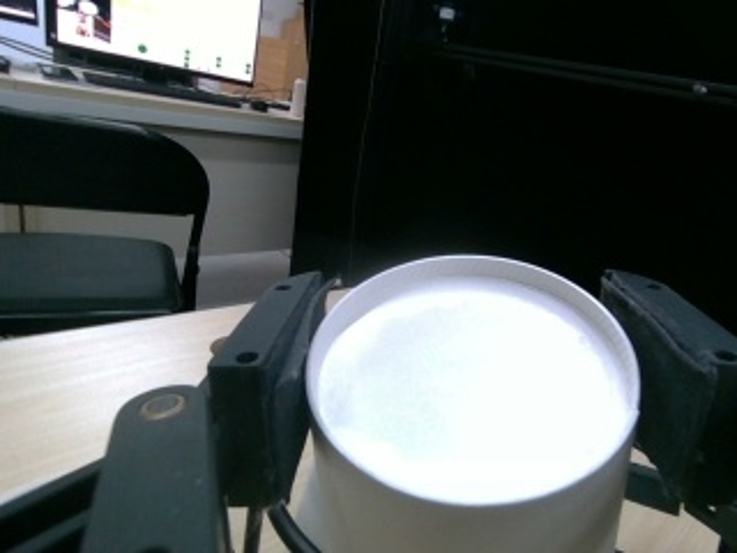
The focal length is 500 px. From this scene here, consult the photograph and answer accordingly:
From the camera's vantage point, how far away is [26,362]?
431 mm

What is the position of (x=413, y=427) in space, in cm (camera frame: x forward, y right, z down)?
(7.7, 0.7, 2.3)

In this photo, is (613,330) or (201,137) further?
(201,137)

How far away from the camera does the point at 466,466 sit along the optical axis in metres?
0.072

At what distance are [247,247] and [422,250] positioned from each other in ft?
2.229

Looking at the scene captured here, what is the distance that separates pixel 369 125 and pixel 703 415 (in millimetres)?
1479

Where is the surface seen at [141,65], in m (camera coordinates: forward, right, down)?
(1.649, -0.714, -0.668)

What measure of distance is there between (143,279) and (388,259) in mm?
724

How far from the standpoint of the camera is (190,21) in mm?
1657

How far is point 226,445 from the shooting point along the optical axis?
0.074m

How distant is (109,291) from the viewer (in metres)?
1.045

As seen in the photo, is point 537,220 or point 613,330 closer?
point 613,330

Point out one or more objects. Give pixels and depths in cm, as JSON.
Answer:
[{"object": "cup", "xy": [468, 390], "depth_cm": 8.1}]

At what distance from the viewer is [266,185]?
1.759 meters

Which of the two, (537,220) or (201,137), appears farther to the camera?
(201,137)

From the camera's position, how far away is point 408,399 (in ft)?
0.266

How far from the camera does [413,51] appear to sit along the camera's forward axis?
1.429 meters

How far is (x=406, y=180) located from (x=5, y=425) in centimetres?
125.4
